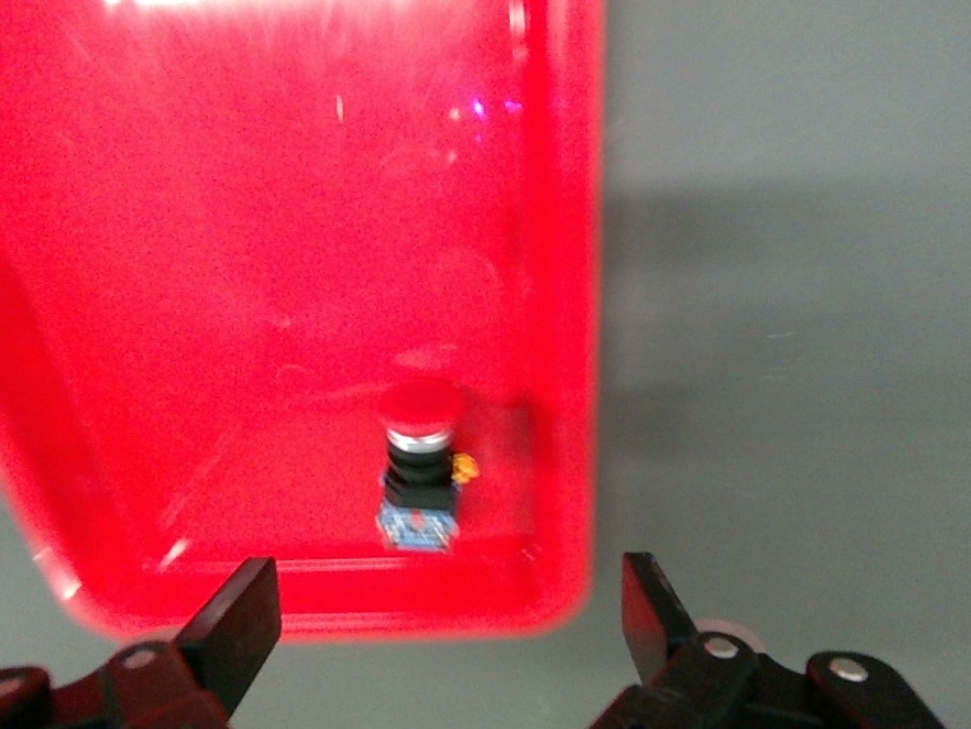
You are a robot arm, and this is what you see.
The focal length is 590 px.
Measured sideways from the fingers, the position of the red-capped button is 2.2 cm left.
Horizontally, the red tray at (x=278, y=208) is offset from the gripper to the left.
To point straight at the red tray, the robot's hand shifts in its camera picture up.
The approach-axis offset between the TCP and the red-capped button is 10.5 cm.
